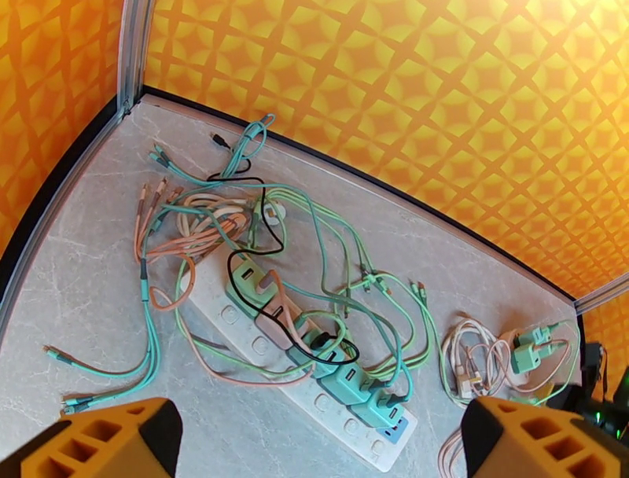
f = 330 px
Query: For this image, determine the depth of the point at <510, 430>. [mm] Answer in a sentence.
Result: The point at <510, 430> sits 64mm from the camera.
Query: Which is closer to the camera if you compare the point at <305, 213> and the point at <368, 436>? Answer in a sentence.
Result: In the comparison between the point at <305, 213> and the point at <368, 436>, the closer to the camera is the point at <368, 436>.
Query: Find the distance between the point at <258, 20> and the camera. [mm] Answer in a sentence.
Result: The point at <258, 20> appears at a camera distance of 336mm.
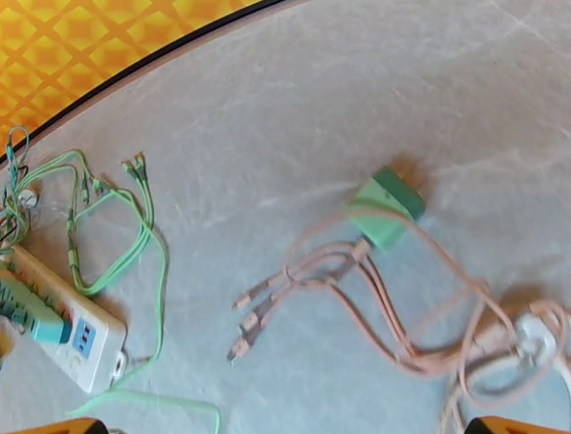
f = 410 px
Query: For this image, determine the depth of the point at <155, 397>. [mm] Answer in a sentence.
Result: The point at <155, 397> sits 337mm from the camera.
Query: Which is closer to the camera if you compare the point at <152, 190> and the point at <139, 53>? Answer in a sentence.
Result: In the comparison between the point at <152, 190> and the point at <139, 53>, the closer to the camera is the point at <152, 190>.
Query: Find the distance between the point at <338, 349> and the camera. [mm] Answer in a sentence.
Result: The point at <338, 349> appears at a camera distance of 284mm.
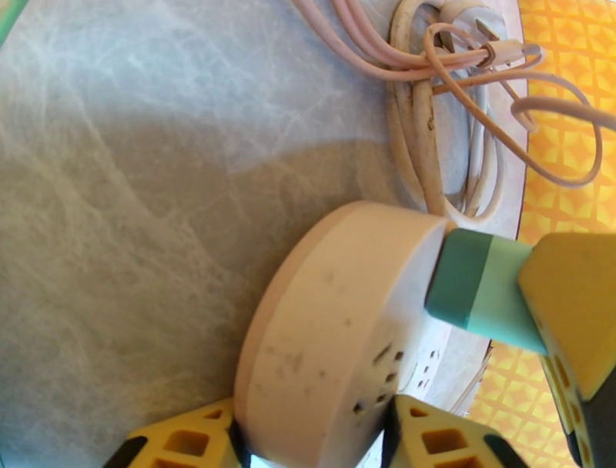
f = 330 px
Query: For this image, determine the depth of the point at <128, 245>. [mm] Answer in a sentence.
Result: The point at <128, 245> sits 56mm from the camera.
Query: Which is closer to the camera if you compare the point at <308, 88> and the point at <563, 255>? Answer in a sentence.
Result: In the comparison between the point at <308, 88> and the point at <563, 255>, the closer to the camera is the point at <563, 255>.
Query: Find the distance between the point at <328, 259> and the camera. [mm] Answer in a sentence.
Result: The point at <328, 259> appears at a camera distance of 71mm.
